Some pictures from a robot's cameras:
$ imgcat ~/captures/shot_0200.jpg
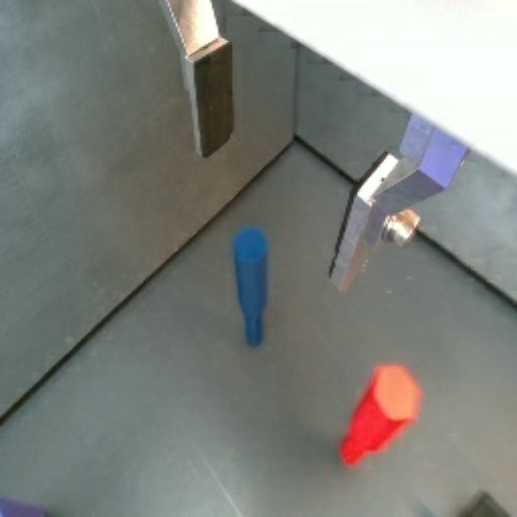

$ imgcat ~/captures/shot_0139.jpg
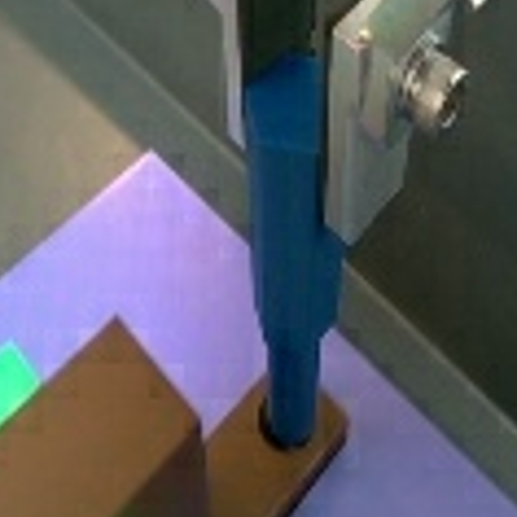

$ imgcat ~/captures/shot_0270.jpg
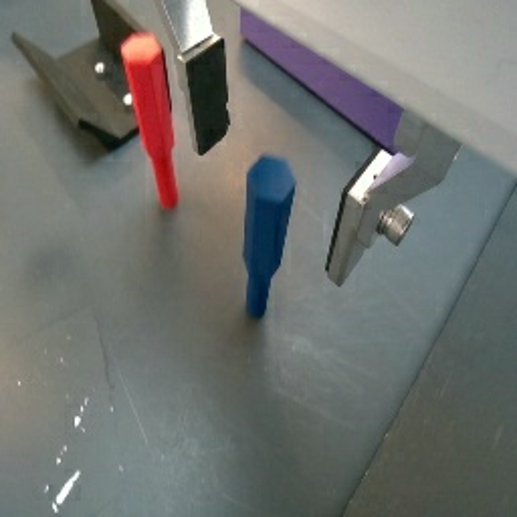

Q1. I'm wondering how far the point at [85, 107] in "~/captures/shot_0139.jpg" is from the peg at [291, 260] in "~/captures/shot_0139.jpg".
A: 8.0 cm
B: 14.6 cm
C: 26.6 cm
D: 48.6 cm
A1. C

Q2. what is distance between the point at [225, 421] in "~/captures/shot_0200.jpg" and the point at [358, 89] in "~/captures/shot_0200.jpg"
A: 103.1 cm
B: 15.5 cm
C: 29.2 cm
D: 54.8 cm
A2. C

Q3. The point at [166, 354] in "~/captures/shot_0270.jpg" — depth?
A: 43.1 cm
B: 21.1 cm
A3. B

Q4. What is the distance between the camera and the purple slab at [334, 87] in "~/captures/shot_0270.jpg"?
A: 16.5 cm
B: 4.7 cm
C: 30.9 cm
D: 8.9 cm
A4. C

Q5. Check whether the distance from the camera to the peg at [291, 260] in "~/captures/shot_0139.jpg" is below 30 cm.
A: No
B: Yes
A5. B

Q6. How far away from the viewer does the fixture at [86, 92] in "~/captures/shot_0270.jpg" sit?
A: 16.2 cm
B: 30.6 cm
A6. B

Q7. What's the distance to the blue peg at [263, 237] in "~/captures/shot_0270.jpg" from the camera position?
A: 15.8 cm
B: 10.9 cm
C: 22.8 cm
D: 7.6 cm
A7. A

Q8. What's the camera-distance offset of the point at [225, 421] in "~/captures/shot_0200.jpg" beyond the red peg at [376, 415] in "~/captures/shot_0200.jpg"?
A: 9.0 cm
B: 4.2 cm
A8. A

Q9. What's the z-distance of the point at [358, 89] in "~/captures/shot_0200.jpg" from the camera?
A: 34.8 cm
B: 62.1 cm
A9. A

